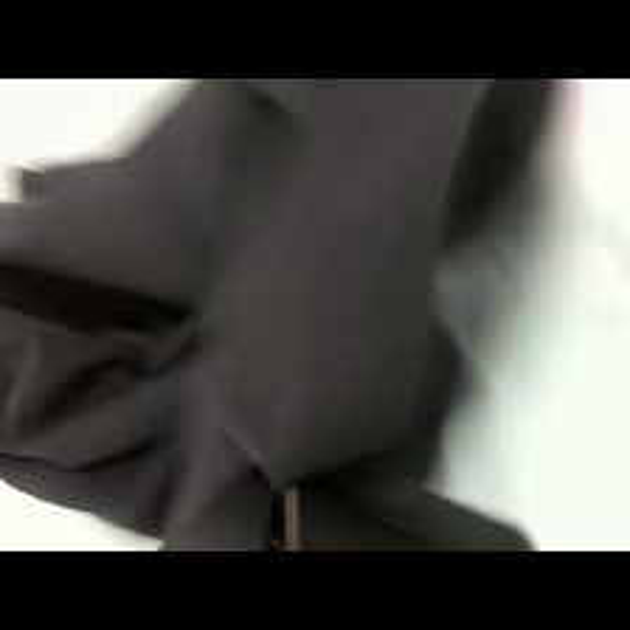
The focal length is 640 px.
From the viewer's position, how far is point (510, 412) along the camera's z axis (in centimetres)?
22.8

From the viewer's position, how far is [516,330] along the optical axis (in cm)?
22.0
